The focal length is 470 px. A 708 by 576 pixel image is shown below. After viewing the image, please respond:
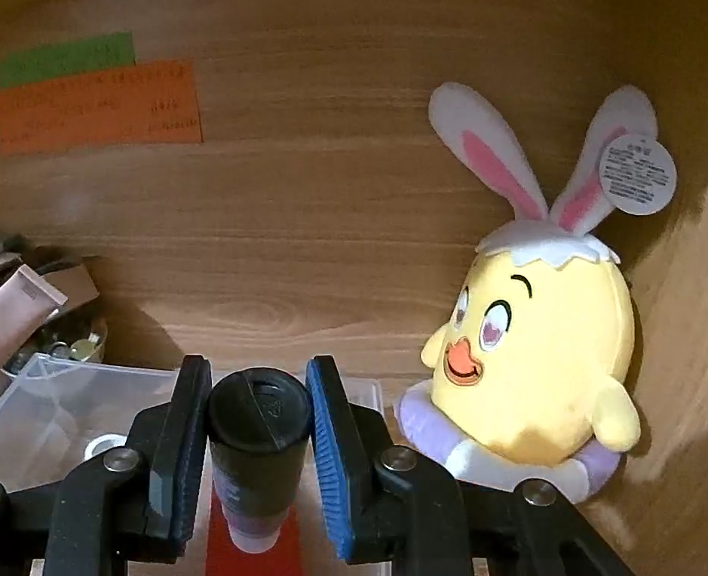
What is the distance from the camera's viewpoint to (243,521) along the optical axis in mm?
135

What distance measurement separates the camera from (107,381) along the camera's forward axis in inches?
11.77

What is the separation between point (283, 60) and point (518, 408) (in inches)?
10.58

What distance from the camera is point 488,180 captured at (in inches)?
12.14

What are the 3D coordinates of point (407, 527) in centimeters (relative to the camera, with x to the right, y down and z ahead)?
(1.0, 3.8, 6.8)

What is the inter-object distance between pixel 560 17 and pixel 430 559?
34.3 centimetres

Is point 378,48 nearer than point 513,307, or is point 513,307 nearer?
point 513,307

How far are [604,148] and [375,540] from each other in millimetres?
284

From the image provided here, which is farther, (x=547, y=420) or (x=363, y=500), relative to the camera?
(x=547, y=420)

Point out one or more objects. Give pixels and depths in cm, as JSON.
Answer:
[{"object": "dark-capped purple tube", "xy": [258, 457], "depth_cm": 10.0}]

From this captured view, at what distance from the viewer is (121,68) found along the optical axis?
0.29 m

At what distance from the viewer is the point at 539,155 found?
0.32 meters

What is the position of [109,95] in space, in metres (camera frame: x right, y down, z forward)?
(-0.183, -0.149, 0.301)

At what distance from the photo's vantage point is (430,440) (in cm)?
26.3

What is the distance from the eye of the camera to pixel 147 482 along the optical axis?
7.2 centimetres

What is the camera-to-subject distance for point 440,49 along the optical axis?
0.29 metres

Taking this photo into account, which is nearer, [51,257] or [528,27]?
[528,27]

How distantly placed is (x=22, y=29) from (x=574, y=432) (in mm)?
490
